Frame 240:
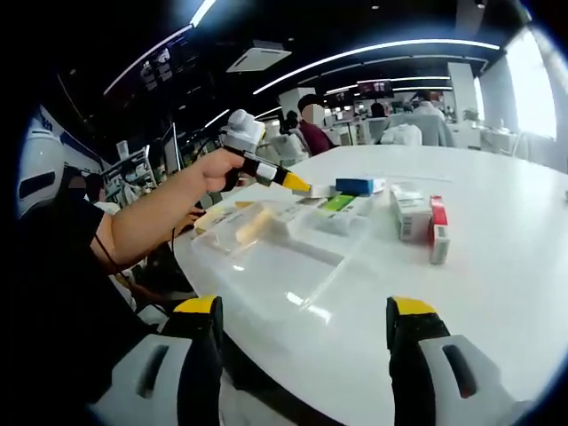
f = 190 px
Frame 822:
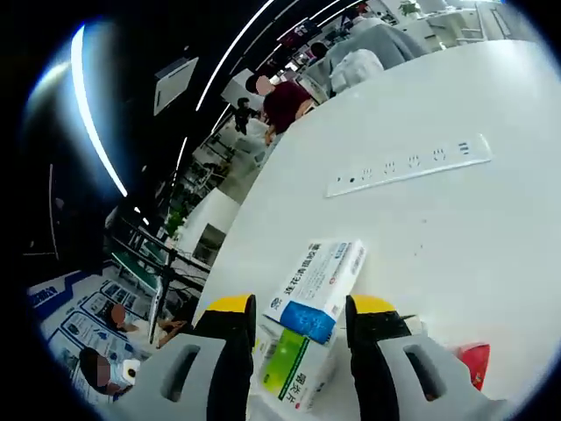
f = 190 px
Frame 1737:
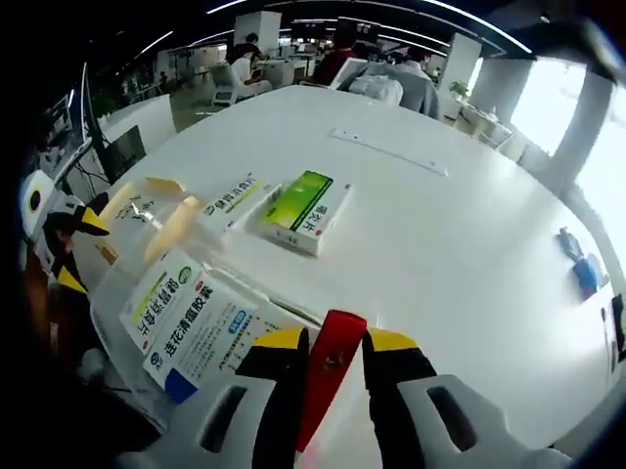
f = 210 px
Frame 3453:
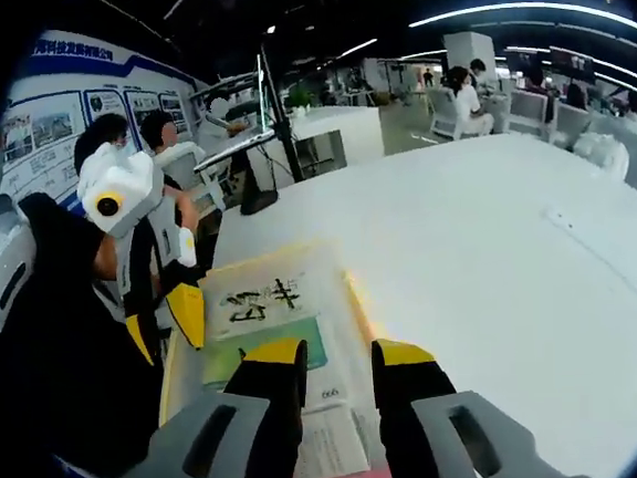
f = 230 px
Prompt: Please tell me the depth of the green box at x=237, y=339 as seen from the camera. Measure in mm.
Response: 159

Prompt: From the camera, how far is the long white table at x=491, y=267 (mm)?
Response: 243

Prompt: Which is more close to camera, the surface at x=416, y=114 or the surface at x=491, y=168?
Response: surface at x=491, y=168

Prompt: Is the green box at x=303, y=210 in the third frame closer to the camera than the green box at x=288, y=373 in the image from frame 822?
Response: nope

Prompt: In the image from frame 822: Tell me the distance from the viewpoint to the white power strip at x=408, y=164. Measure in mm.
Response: 246

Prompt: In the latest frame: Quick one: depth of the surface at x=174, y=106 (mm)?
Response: 2749

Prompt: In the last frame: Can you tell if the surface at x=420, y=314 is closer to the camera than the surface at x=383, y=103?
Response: yep

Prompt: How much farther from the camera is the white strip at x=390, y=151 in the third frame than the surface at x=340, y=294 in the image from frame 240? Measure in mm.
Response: 223

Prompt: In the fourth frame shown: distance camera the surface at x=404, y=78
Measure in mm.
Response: 4050

